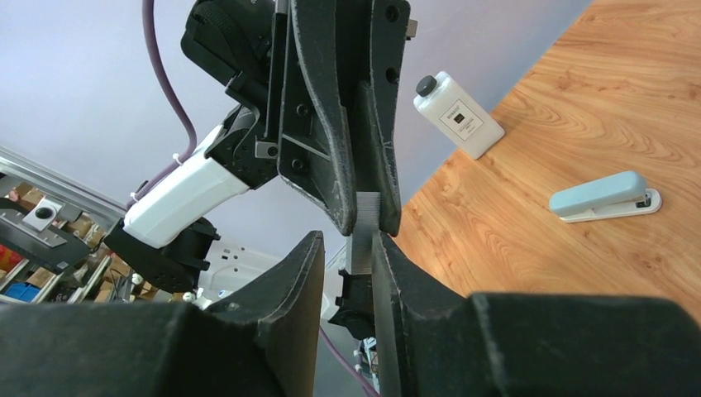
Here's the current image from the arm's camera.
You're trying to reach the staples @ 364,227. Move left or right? right
